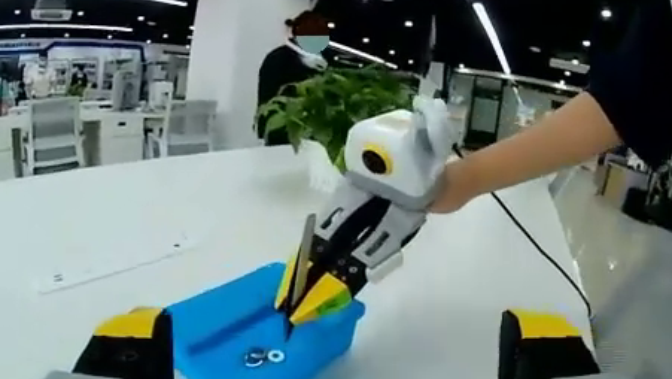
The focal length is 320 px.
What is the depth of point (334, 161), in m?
0.72
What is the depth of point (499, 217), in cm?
74.2
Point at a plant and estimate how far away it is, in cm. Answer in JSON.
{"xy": [319, 108], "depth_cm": 72.8}
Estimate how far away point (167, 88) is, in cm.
314.4
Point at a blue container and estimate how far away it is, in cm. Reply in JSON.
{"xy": [230, 320], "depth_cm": 28.9}
